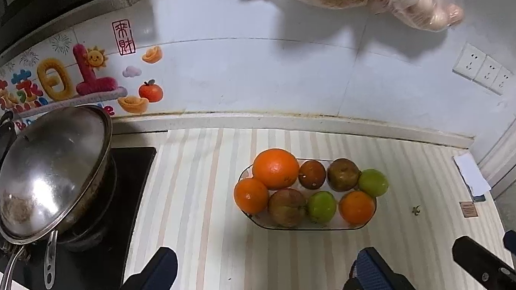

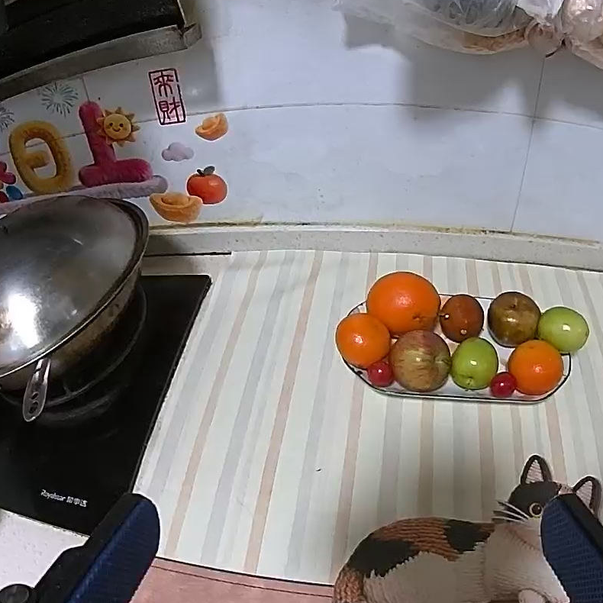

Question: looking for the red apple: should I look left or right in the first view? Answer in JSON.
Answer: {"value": "left"}

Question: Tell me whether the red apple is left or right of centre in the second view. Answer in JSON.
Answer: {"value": "right"}

